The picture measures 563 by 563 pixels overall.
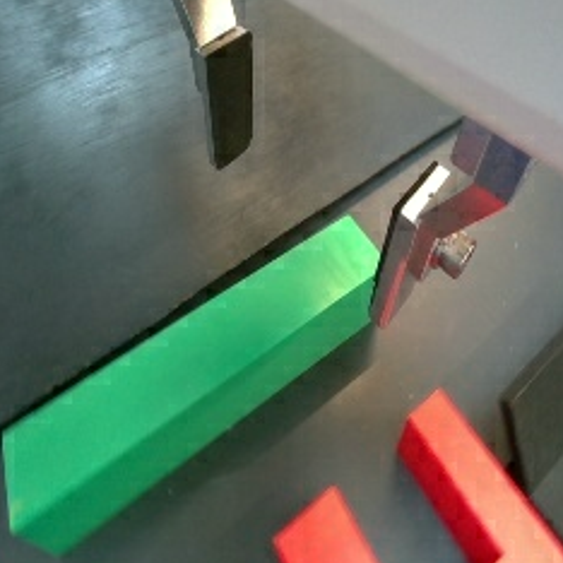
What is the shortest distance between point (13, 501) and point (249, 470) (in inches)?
4.12

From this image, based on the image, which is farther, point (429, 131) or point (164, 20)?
point (429, 131)

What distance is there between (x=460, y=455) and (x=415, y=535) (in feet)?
0.126

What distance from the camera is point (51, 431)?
0.170 metres

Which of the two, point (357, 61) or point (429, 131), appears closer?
point (357, 61)

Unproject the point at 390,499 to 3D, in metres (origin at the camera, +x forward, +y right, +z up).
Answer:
(0.185, 0.054, -0.081)

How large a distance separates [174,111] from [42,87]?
0.073m

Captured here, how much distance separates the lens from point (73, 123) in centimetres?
21.6

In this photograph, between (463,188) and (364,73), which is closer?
(463,188)

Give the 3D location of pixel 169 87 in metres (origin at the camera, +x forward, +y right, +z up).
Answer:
(0.236, -0.070, 0.091)

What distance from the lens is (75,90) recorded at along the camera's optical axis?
21.7 centimetres

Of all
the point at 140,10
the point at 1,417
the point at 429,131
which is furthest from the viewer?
the point at 429,131

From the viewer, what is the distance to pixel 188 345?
190 millimetres

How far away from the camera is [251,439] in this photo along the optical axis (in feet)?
0.666

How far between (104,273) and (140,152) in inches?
2.33

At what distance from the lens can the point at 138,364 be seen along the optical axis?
186mm

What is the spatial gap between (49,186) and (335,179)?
18.5cm

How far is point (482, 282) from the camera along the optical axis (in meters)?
0.248

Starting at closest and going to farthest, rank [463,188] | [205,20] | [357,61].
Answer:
[463,188]
[205,20]
[357,61]

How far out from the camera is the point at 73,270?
21.7 centimetres

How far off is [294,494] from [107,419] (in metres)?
0.095

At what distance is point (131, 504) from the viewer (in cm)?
18.9

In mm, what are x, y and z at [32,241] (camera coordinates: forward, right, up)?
(209, -140, 17)
